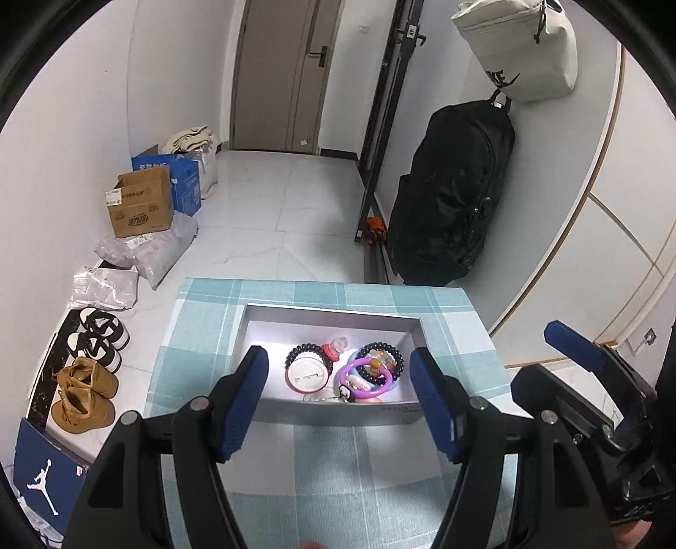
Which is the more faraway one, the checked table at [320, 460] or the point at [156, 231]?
the point at [156, 231]
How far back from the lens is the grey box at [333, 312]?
0.254 metres
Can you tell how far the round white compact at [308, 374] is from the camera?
0.251 metres
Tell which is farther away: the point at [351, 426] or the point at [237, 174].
the point at [237, 174]
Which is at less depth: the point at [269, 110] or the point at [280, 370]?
the point at [280, 370]
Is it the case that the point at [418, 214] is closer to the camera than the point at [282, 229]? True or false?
true
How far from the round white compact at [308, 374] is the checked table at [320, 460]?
0.089 metres
